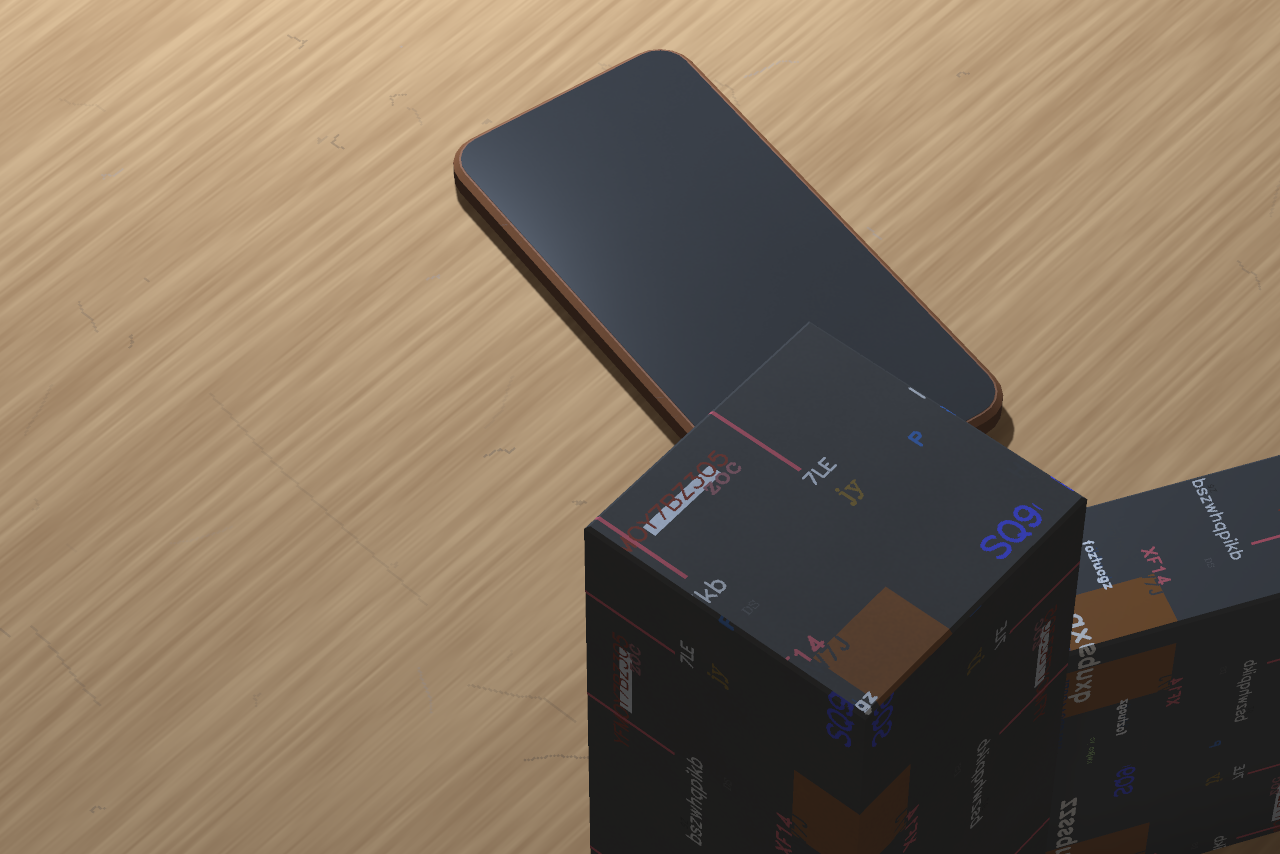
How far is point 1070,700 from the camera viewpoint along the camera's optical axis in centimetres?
99.2

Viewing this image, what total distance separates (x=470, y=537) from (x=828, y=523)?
26.0cm

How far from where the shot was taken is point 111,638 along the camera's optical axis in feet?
3.608

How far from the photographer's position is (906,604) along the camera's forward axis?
0.858 metres

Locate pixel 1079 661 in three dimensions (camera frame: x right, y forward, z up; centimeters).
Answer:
(9.3, 98.2, -5.0)

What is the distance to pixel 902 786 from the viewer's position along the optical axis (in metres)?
0.877

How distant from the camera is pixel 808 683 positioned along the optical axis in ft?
2.784

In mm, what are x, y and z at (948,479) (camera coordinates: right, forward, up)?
(58, 877, -10)

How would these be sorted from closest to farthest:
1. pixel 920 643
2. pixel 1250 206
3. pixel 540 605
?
pixel 920 643, pixel 540 605, pixel 1250 206

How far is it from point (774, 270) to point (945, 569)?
1.001ft

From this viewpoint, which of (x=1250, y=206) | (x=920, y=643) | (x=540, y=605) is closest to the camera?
(x=920, y=643)

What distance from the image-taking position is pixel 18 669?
1.094 meters

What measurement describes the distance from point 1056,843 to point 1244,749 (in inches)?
1.84

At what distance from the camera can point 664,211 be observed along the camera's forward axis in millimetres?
1173

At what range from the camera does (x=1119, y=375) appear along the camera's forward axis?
115.0 centimetres

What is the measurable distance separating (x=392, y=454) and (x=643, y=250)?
0.085 m

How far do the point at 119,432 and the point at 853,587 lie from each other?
12.83 inches

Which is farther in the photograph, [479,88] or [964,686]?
[479,88]

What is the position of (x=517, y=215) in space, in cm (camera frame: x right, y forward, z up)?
(-3.1, 117.2, 5.3)

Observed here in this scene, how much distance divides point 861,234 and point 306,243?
141mm

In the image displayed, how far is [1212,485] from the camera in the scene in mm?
1006
